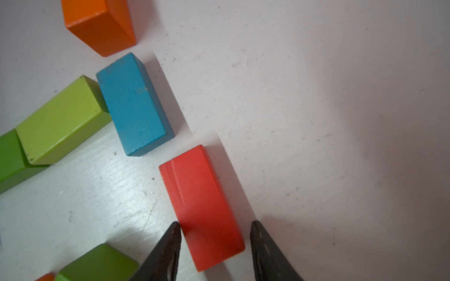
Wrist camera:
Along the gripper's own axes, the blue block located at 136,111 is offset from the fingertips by 5.3 centimetres to the left, 5.8 centimetres up and 3.5 centimetres forward.
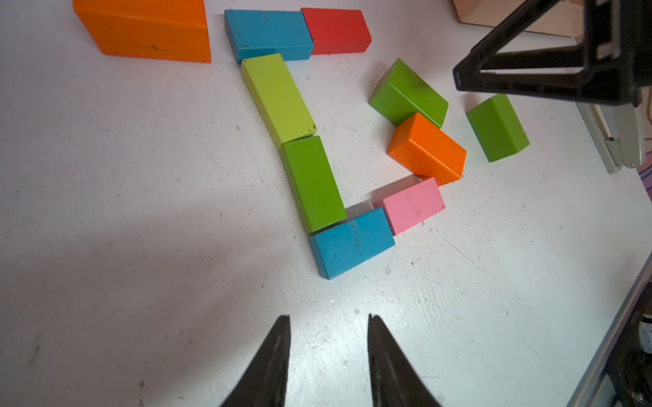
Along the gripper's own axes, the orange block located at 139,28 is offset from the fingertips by 10.4 centimetres to the left, 11.1 centimetres up and 9.1 centimetres forward.
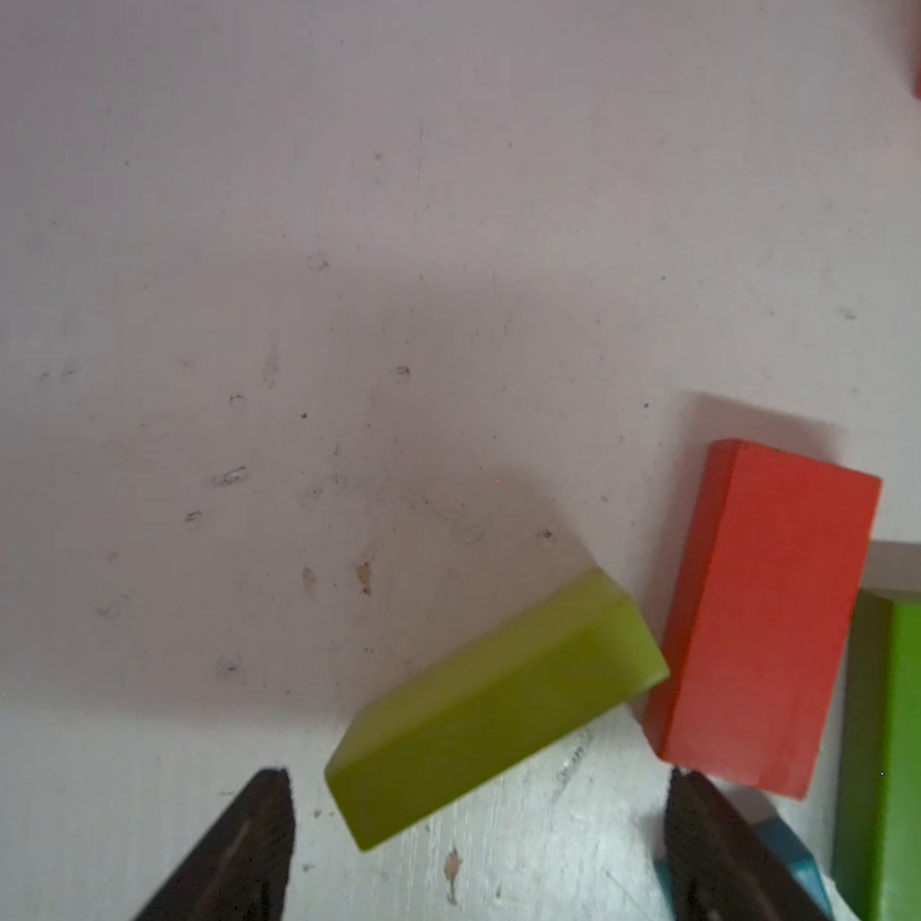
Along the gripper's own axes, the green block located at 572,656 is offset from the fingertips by 1.8 centimetres to the right, 0.8 centimetres up and 2.2 centimetres forward.
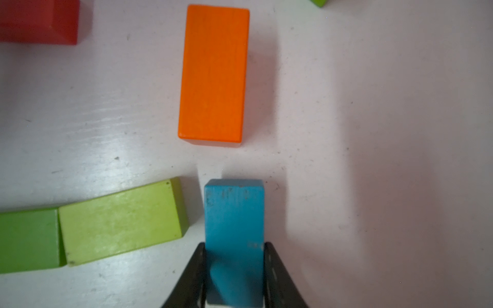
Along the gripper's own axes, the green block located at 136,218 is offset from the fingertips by 5.4 centimetres to the left, 1.9 centimetres up and 0.4 centimetres forward.
